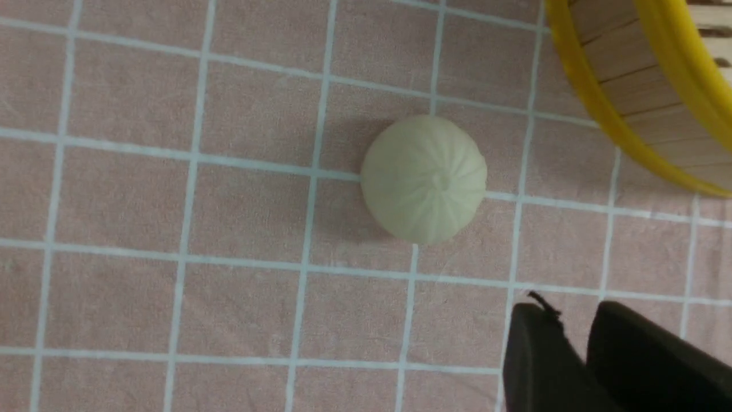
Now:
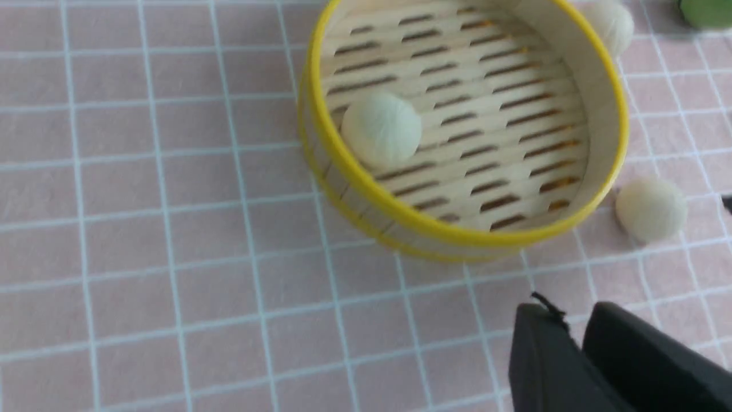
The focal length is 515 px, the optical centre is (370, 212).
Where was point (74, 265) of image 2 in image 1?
[195, 45]
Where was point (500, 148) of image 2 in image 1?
out of view
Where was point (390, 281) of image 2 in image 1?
[598, 197]
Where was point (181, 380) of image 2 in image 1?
[307, 247]
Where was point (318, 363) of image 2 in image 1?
[481, 277]
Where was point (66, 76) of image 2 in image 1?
out of view
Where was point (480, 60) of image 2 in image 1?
out of view
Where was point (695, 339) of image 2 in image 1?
out of view
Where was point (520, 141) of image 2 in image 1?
out of view
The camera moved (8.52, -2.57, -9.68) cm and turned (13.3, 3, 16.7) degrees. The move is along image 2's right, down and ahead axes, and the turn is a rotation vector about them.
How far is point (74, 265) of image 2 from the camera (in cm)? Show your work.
In image 1: (195, 45)
Lens distortion: small
Without the rotation = (195, 45) rotated by (-13.3, -3, -16.7) degrees = (148, 226)
Disparity in x = 148 − 74 = 74 px
Pixels from centre = 148 − 370 = -222 px
Depth = (focal length × move right − pixels from centre × move ahead) / disparity = (515 × 8.52 − (-222) × (-9.68)) / 74 = (4387.8 − 2148.96) / 74 = 2238.84 / 74 = 30.3 cm
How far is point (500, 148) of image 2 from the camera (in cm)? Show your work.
In image 1: out of view, so can't triangulate
Depth ≈ 35.2 cm
